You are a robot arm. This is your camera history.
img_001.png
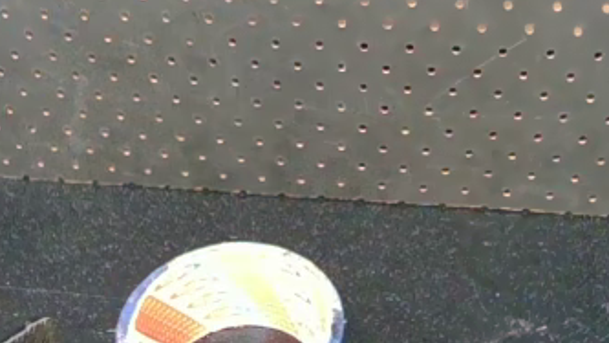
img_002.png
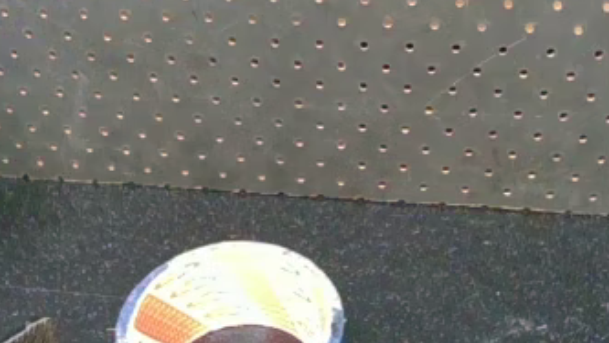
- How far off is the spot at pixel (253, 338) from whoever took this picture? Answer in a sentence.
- I'd say 29.8 cm.
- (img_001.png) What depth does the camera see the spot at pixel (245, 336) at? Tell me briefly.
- Somewhere near 29.9 cm.
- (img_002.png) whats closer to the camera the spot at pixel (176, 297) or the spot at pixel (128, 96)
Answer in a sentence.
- The spot at pixel (176, 297) is nearer the lens.
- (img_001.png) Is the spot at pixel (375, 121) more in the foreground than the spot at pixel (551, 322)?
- No.
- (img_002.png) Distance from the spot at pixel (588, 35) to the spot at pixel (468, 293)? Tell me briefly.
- Approximately 15.0 cm.
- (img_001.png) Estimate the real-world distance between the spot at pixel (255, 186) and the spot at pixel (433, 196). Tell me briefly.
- Around 11.5 cm, point to point.
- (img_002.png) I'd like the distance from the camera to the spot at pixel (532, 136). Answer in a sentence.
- I'd say 34.0 cm.
